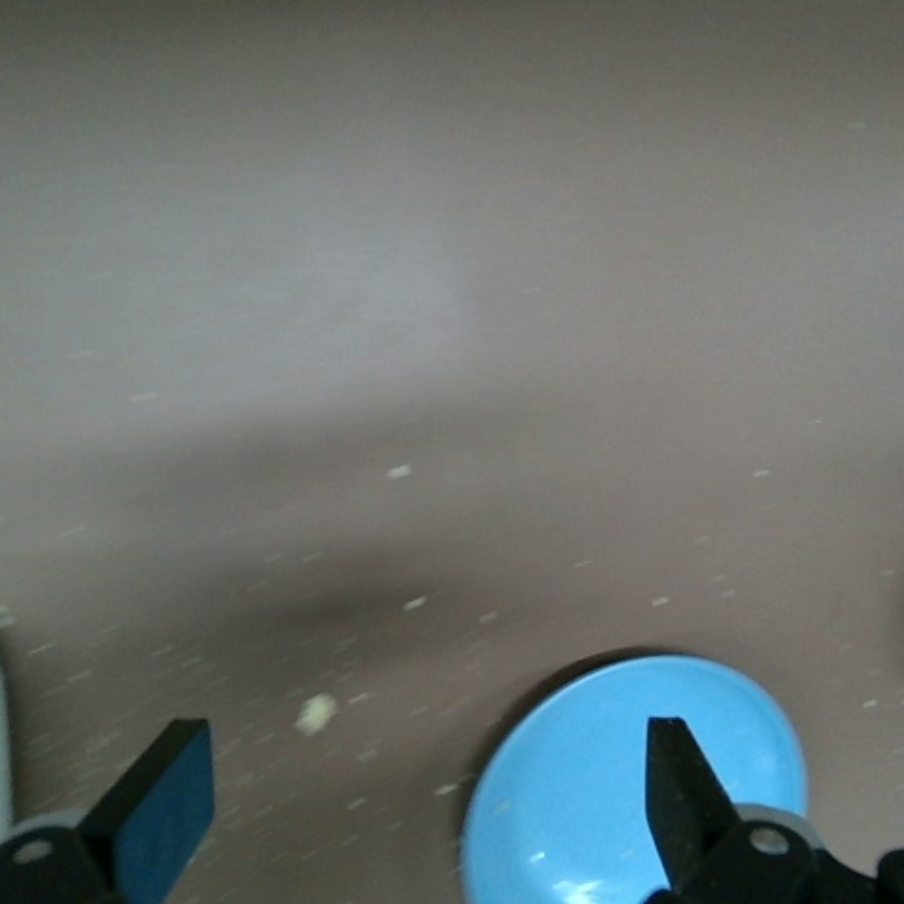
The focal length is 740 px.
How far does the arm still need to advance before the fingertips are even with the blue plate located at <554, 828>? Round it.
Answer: Approximately 23 centimeters.
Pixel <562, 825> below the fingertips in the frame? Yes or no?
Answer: Yes.
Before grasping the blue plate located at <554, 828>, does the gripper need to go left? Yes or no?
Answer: No
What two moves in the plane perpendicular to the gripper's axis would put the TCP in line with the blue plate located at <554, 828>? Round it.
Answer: Right 5 centimeters, down 17 centimeters.
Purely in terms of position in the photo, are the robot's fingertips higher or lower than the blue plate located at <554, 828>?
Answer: Higher.
